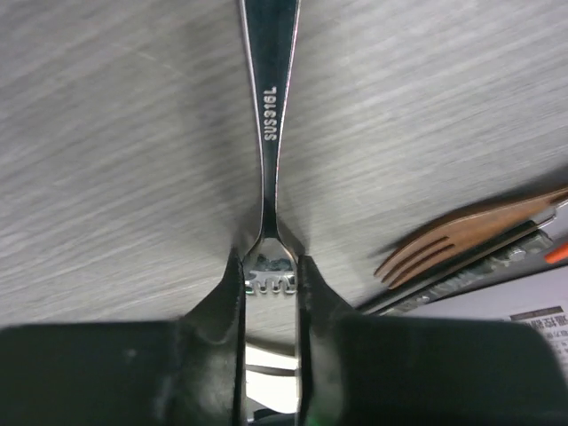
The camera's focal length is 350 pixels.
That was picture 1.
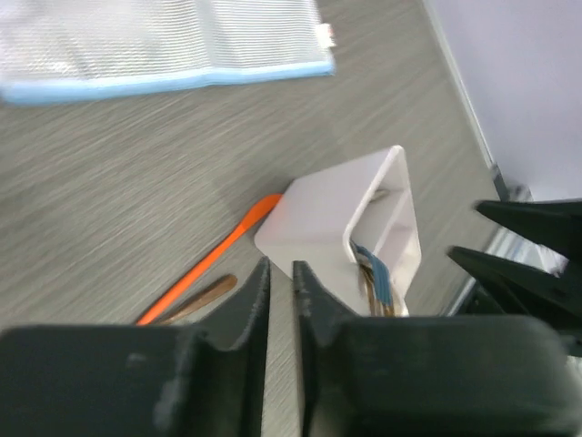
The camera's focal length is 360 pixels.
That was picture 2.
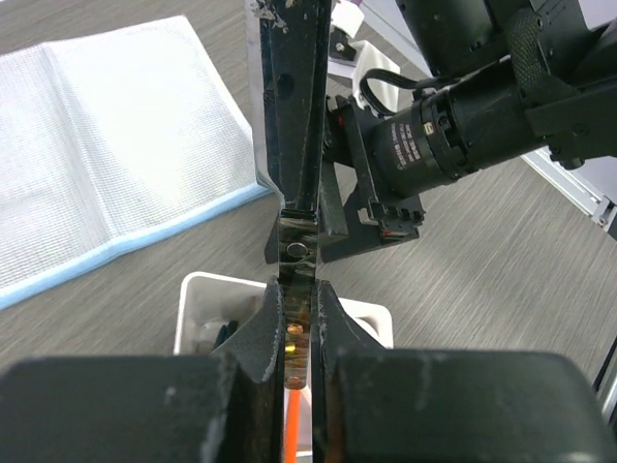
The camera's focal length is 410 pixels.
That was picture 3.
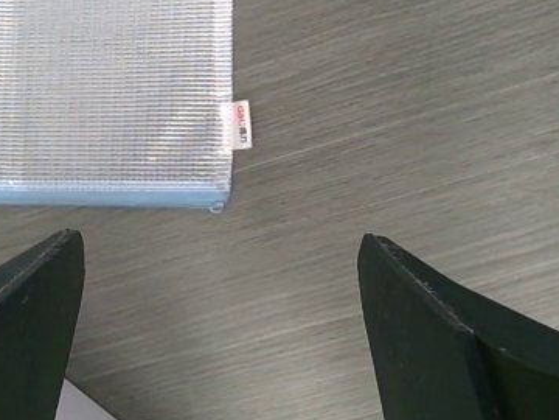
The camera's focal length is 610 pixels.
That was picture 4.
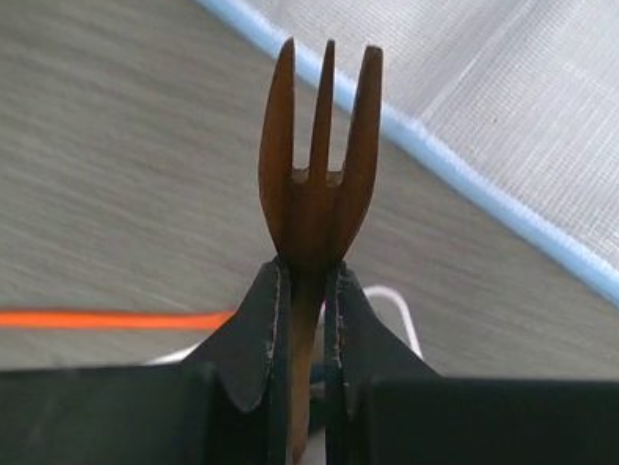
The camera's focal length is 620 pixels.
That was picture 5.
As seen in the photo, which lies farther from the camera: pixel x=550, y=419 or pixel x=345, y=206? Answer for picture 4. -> Pixel x=345, y=206.
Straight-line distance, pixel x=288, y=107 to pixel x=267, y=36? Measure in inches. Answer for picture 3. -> 0.6 in.
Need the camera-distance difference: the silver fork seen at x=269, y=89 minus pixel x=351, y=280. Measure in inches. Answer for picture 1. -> -3.0 in.
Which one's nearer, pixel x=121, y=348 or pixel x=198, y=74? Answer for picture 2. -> Pixel x=121, y=348.
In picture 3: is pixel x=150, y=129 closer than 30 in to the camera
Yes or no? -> Yes.
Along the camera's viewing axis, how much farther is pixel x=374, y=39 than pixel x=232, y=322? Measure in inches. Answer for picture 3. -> 7.0 in.
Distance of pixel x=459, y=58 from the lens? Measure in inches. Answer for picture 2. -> 25.3 in.
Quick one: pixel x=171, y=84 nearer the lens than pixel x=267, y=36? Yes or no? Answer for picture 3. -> No.
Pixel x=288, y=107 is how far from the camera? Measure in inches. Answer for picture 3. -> 3.8 in.
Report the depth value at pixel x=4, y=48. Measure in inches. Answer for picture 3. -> 15.9 in.
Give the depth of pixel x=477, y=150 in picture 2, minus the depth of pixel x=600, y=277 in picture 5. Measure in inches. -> 11.8 in.
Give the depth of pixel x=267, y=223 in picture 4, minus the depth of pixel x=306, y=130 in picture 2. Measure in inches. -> -2.5 in.
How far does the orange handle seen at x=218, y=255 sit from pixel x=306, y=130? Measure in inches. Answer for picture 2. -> 6.7 in.
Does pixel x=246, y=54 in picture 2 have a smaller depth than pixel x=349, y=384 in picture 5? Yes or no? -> No.
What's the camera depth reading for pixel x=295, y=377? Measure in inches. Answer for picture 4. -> 12.9 in.
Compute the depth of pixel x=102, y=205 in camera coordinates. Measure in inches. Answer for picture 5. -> 12.9 in.
